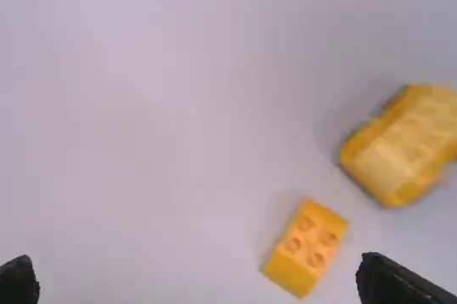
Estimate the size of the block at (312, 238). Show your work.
Actual span ≈ 5.9 cm
Edges: (282, 287), (330, 210)
Apparent span = √((330 − 282)² + (287 − 210)²) = 91 px
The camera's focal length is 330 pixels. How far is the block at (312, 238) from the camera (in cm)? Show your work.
Depth = focal length × actual span ÷ apparent span = 330 × 5.9 ÷ 91 = 21.4 cm
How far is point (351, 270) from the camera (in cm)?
22.2
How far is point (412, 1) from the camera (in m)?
0.311
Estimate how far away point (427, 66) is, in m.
0.281
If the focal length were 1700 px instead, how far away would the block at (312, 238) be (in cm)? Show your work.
Depth = focal length × actual span ÷ apparent span = 1700 × 5.9 ÷ 91 = 110.2 cm
